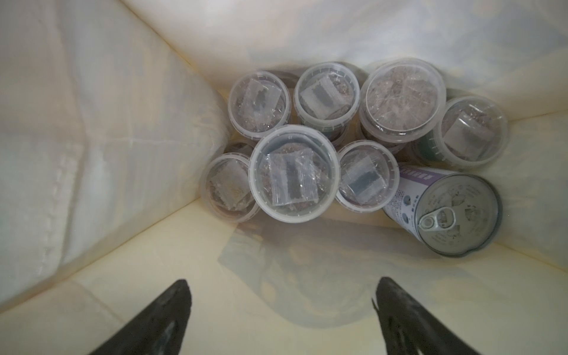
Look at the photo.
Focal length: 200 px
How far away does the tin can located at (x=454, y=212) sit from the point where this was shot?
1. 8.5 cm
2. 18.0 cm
2.
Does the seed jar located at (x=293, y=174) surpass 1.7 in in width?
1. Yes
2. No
1.
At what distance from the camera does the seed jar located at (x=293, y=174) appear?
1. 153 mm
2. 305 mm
1.
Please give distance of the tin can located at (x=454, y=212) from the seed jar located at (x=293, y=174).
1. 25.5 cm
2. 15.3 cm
2.
